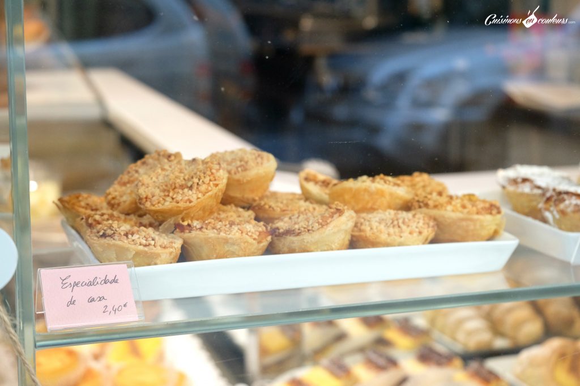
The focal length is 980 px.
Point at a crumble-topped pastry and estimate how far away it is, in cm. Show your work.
Pixel: (461, 217)
Edges: (409, 207), (504, 224)
Size in the image = √((504 - 409)² + (224 - 207)²) = 97 px
Real size ≈ 8.4 cm
Depth = focal length · real size / size in the image = 980 · 8.4 / 97 = 84.9 cm
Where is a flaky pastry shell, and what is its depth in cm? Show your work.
Pixel: (182, 191)
Edges: (138, 198), (226, 181)
Size in the image = √((226 - 138)² + (198 - 181)²) = 90 px
Real size ≈ 7.3 cm
Depth = focal length · real size / size in the image = 980 · 7.3 / 90 = 79.5 cm
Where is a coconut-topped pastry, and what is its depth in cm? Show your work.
Pixel: (223, 236)
Edges: (175, 235), (268, 234)
Size in the image = √((268 - 175)² + (235 - 234)²) = 93 px
Real size ≈ 7.5 cm
Depth = focal length · real size / size in the image = 980 · 7.5 / 93 = 79.0 cm
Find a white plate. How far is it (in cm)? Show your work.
Pixel: (312, 269)
Edges: (86, 262), (511, 255)
Size in the image = √((511 - 86)² + (262 - 255)²) = 425 px
Real size ≈ 34.6 cm
Depth = focal length · real size / size in the image = 980 · 34.6 / 425 = 79.8 cm
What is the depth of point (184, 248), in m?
0.776
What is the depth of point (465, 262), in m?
0.828
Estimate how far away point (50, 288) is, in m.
0.715
